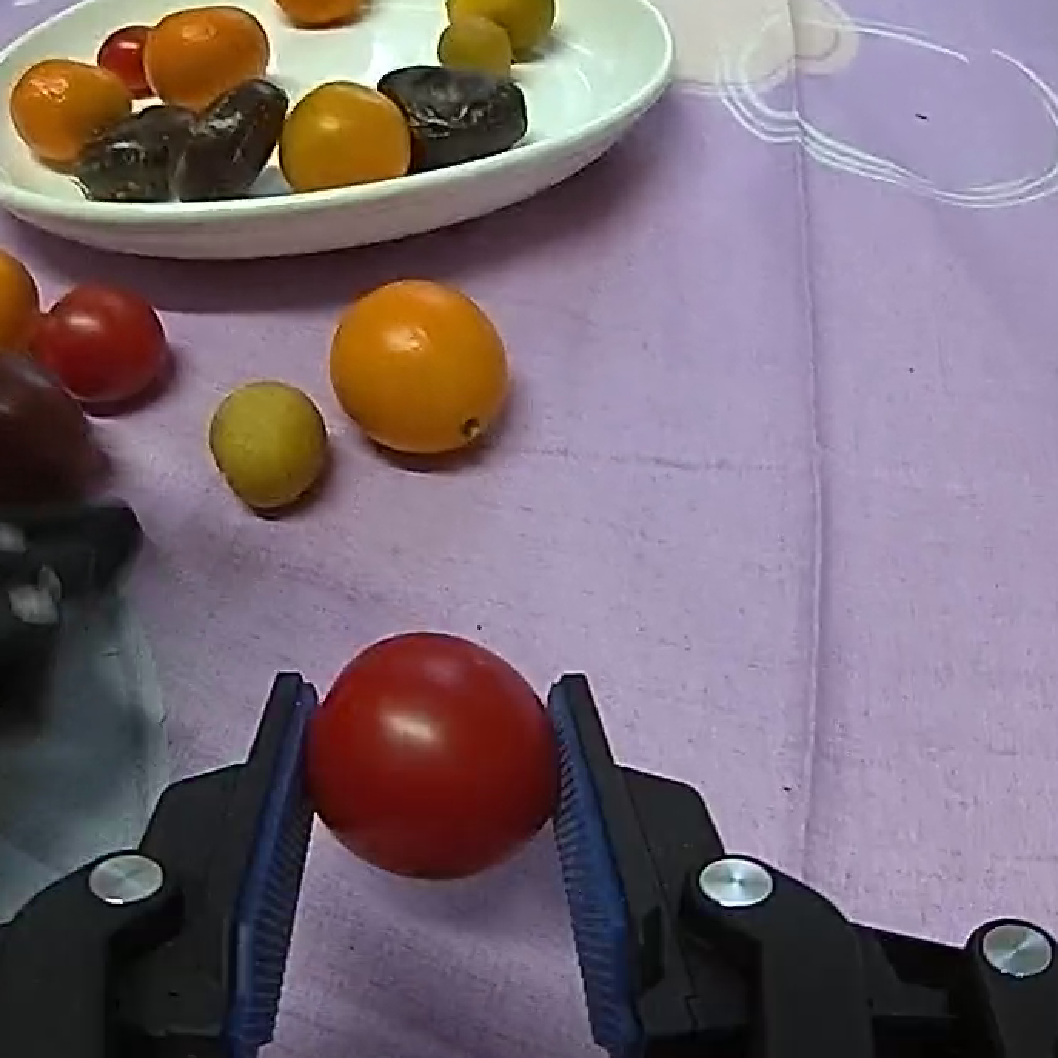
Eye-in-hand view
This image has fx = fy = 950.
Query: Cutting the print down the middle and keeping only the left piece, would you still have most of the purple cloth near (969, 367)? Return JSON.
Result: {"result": "no"}
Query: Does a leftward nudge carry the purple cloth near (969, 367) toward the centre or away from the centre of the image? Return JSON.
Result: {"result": "toward the centre"}
